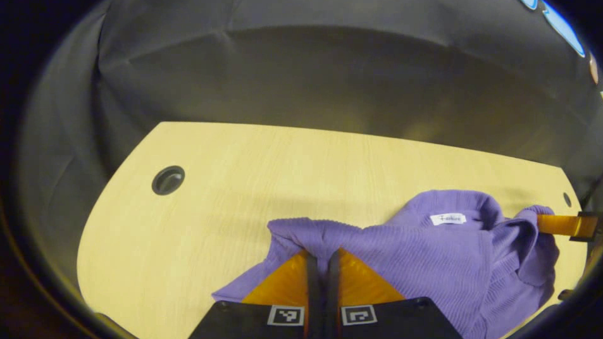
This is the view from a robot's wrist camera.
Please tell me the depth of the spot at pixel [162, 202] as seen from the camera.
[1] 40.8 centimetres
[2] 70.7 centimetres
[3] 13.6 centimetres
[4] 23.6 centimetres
4
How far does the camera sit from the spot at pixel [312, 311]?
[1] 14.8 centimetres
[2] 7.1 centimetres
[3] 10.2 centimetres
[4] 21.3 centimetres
2
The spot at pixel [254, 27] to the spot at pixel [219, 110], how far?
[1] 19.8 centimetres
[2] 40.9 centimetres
1
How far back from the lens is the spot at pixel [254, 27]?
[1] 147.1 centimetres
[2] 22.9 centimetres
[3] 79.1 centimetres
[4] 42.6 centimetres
2
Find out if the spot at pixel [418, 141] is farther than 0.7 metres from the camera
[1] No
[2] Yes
1
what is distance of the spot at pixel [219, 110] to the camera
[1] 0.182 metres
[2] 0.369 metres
2
